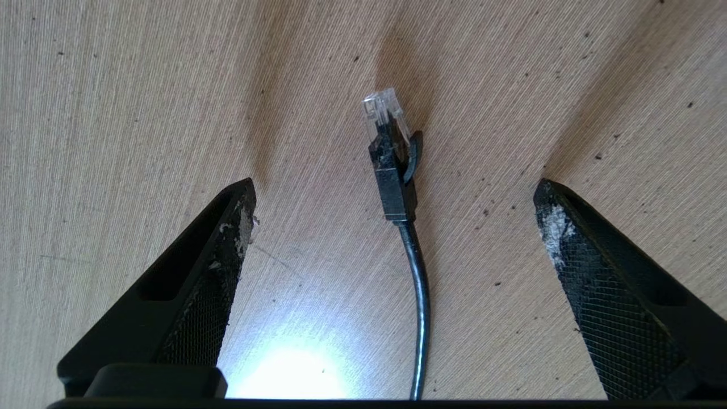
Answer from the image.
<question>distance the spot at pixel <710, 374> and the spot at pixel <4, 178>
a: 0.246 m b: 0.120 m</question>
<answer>a: 0.246 m</answer>
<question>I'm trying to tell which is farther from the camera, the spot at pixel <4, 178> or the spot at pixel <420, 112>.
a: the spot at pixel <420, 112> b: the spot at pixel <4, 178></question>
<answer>b: the spot at pixel <4, 178></answer>
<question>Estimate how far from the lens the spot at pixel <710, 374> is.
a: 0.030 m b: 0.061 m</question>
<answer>b: 0.061 m</answer>
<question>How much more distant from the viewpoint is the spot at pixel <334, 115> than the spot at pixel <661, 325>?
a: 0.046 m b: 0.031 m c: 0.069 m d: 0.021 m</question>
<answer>c: 0.069 m</answer>
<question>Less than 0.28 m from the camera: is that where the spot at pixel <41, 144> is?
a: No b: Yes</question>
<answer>b: Yes</answer>
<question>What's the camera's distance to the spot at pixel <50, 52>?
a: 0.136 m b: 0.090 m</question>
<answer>a: 0.136 m</answer>
